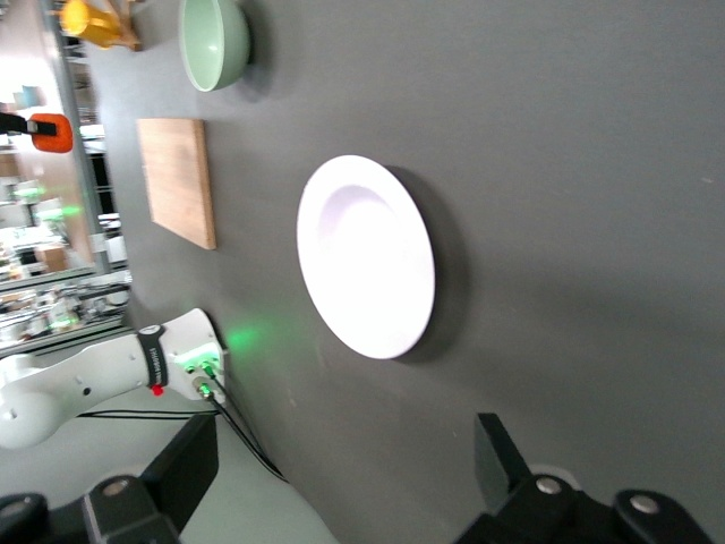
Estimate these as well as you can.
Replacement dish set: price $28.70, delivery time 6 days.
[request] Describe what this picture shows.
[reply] A white plate, a green bowl and a wooden board sit on a grey table, with a white robot arm at the left and black gripper fingers at the bottom edge.
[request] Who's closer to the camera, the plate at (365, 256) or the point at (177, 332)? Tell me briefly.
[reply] The plate at (365, 256), by the look of it.
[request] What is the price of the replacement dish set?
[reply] The replacement dish set costs $28.70.
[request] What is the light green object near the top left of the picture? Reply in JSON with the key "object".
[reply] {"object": "bowl"}
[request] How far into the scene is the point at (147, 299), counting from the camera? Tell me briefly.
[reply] About 1315 mm from the camera.
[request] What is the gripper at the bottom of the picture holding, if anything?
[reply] nothing
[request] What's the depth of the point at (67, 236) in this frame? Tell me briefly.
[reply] It's roughly 2313 mm from the lens.
